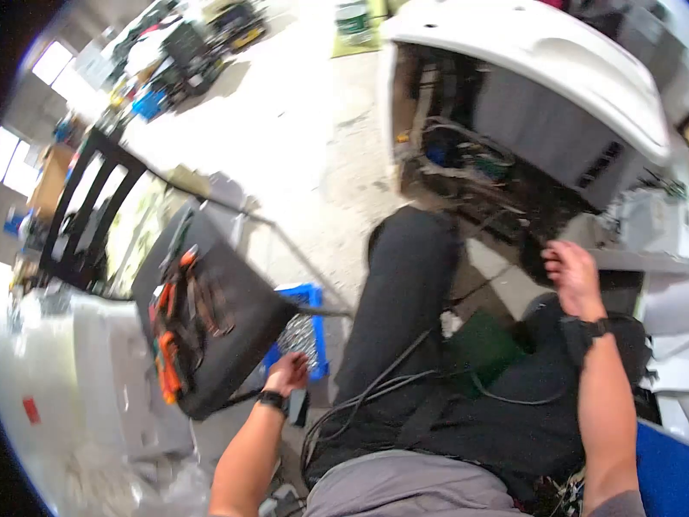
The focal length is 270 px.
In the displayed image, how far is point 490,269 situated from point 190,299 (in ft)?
2.75

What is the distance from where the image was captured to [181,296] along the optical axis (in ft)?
1.64

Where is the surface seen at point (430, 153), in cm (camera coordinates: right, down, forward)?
(22.1, -28.5, 64.5)

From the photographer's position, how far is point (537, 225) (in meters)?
0.60

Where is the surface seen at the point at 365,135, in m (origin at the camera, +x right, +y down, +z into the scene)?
(0.072, -0.495, 0.990)

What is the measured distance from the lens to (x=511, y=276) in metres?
0.75

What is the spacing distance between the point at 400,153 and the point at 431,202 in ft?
0.62

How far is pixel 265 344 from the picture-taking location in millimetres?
464

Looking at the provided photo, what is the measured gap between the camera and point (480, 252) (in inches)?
30.23

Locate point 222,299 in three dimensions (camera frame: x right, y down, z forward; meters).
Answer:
(-0.238, 0.075, 0.471)

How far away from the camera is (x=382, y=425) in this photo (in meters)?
0.31

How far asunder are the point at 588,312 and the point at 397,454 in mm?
329

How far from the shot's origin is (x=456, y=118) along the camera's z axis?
1.498 feet

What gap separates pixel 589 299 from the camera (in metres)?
0.24

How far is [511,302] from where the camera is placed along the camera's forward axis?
712 millimetres
